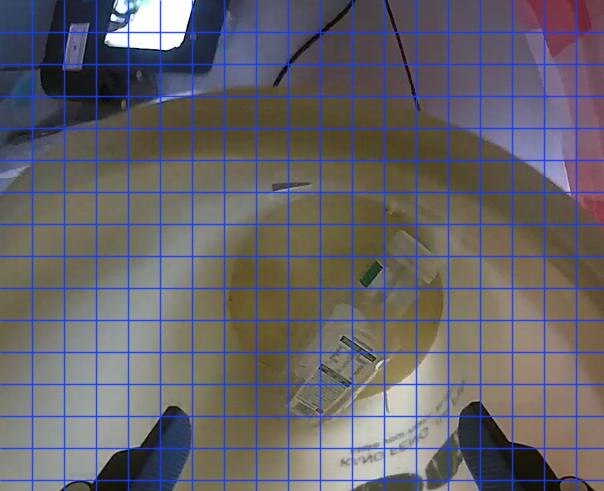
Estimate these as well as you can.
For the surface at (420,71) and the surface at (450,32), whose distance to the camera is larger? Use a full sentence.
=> Between the surface at (420,71) and the surface at (450,32), the greater distance from the camera belongs to the surface at (420,71).
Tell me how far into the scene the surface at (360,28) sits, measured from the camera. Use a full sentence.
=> Looking through the camera, the surface at (360,28) is about 15.2 centimeters away.
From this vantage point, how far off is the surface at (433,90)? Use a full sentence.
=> The camera sees the surface at (433,90) at a depth of 16.0 centimeters.
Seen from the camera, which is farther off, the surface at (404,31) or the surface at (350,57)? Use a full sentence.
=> Given the surface at (404,31) and the surface at (350,57), the farther one from the lens is the surface at (350,57).
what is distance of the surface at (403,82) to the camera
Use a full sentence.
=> The distance between the lens and the surface at (403,82) is 17.0 centimeters.
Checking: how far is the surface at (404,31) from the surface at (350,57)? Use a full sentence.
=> The distance separating the surface at (404,31) and the surface at (350,57) is roughly 3.0 centimeters.
